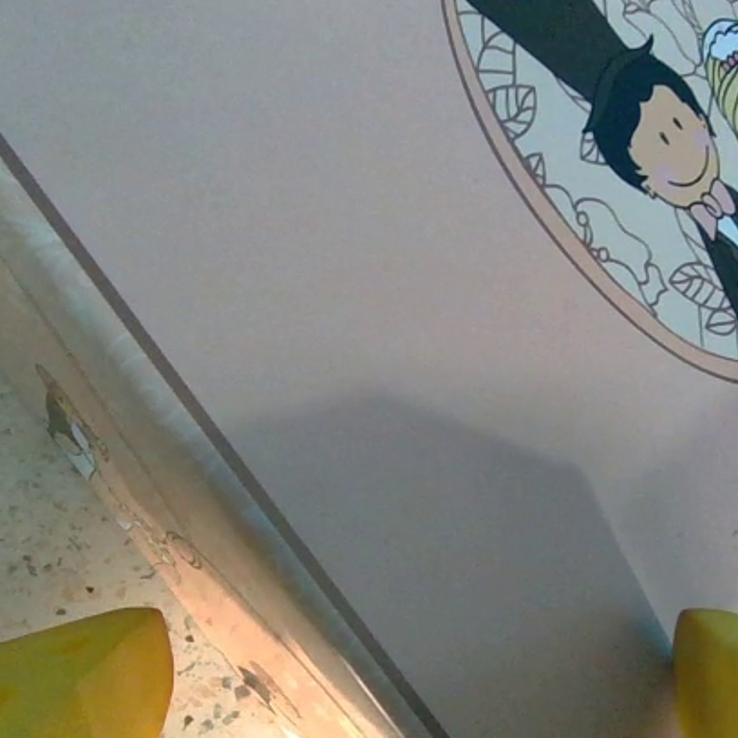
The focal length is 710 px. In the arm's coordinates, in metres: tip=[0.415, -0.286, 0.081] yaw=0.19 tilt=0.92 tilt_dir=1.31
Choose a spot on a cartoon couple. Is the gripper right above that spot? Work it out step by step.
Cartoon couple: pixel (648, 122)
Where the gripper would land: (414, 650)
Offset right in the picture ≈ 0.034 m
Offset up in the picture ≈ 0.085 m
Picture right, in the arm's axes = (cos(yaw), sin(yaw)) = (cos(0.19), sin(0.19)) = (0.982, 0.189)
Picture up, in the arm's axes = (-sin(yaw), cos(yaw)) = (-0.189, 0.982)
Move = offset right × picture right + offset up × picture up = 0.034 × (0.982, 0.189) + 0.085 × (-0.189, 0.982) = (0.017, 0.090) m
Goal = tip + move = (0.415, -0.286) + (0.017, 0.090) = (0.432, -0.196) m
Length of the move = √(0.017² + 0.090²) = 0.092 m
Lined up (within 0.02 m)? 0.092 ≥ 0.02, so no
